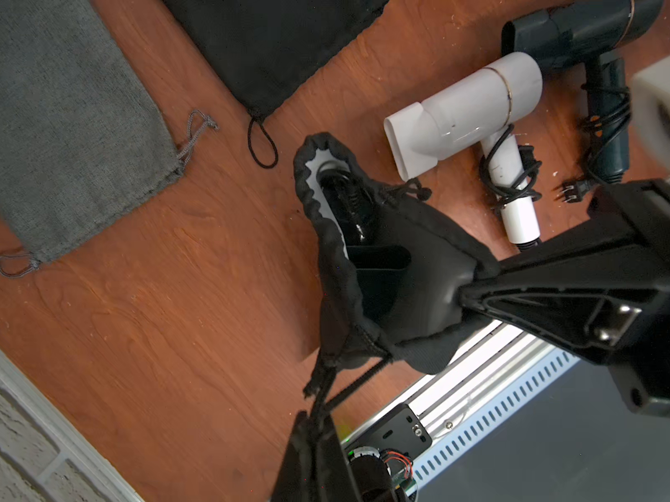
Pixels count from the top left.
Prompt: Is the distance from the camera to the grey pouch @ (27, 121) greater than the distance to the teal dryer @ (580, 30)?
Response: No.

Prompt: i need the depth for the white dryer @ (462, 117)
Roughly is fine.
Response: 30 centimetres.

Prompt: Estimate the camera's range to the flat pouch @ (267, 43). Roughly is fine.
Response: 31 centimetres.

Prompt: Depth to pixel (145, 254), please. Roughly is fine.
Response: 31 centimetres.

Prompt: In this photo, does pixel (139, 269) lie less than 18 centimetres from the point the shot was taken from?
Response: No.

Prompt: Check if pixel (140, 206) is closer to camera than pixel (472, 28).
Response: Yes.

